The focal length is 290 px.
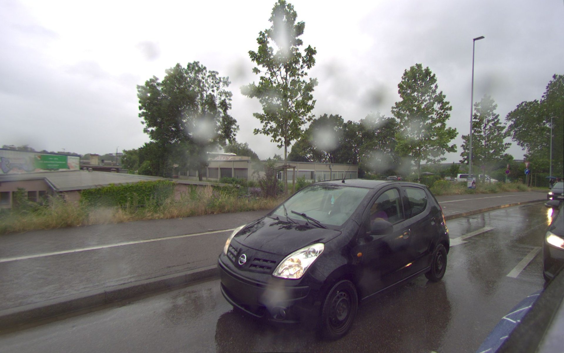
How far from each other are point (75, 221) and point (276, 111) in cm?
735

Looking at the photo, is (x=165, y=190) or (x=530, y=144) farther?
(x=530, y=144)

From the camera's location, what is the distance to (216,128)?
118 feet

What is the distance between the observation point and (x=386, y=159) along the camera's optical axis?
2359 inches

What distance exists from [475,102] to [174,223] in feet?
84.6

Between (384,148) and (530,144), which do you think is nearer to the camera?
(530,144)

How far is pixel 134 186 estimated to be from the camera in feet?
59.4

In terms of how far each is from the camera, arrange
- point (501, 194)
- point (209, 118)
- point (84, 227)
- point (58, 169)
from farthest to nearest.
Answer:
1. point (58, 169)
2. point (209, 118)
3. point (501, 194)
4. point (84, 227)

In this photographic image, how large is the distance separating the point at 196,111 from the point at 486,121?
97.2ft

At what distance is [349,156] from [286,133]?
5996 centimetres

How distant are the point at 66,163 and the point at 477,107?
56.3 m

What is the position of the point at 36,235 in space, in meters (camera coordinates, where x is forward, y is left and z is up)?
(5.74, 4.76, -1.18)

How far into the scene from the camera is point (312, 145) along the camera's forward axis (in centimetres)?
7992

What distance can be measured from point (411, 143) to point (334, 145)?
191 ft

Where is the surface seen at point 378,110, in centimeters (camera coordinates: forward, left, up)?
(6784, -2338, 1403)

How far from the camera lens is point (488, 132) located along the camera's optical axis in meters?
27.8

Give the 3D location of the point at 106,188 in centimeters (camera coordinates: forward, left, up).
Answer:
(1710, 1006, -86)

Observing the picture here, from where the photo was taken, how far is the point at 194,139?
112ft

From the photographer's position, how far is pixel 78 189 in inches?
641

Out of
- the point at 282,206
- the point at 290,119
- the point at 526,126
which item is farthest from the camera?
the point at 526,126

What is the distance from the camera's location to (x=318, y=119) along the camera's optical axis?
245 feet

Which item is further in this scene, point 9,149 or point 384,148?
point 384,148

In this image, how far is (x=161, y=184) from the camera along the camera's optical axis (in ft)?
62.8
